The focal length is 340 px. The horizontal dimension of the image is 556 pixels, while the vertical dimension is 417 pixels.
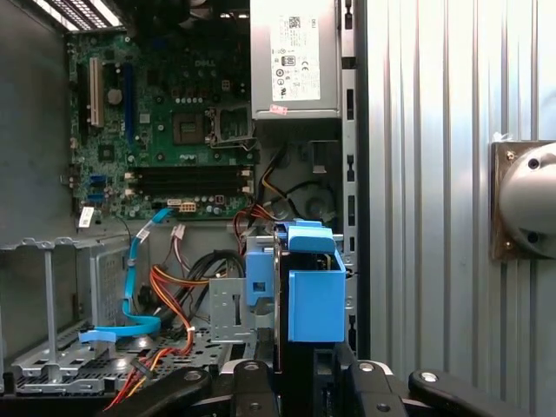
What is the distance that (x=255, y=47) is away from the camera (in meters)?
0.304

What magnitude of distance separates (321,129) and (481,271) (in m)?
0.309

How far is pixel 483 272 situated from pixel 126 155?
1.660 feet

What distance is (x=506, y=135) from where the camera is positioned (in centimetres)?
45.7

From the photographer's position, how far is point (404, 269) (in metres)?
0.468

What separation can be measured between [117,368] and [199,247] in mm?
175

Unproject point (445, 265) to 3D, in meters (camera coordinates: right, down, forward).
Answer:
(0.229, 0.071, 0.467)

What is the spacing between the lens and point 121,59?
445 mm

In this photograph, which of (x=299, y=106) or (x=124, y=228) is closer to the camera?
(x=299, y=106)

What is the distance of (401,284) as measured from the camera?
0.469 metres

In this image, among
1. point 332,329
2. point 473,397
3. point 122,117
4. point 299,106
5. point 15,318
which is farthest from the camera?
point 122,117

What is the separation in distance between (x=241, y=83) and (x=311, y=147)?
0.184m

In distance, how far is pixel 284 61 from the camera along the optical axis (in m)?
0.304

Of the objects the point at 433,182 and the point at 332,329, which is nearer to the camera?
the point at 332,329

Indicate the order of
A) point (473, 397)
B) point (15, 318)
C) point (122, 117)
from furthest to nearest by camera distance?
point (122, 117) → point (15, 318) → point (473, 397)

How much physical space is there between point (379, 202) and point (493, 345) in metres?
0.254

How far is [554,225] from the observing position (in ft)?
1.303

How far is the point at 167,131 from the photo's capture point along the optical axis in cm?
44.8

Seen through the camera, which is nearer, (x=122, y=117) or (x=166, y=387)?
(x=166, y=387)

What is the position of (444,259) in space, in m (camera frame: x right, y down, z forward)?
(0.227, 0.063, 0.467)

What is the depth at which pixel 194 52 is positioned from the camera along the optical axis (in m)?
0.442

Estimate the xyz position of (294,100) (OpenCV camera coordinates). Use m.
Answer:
(0.014, -0.100, 0.305)

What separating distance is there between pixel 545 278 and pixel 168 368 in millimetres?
496
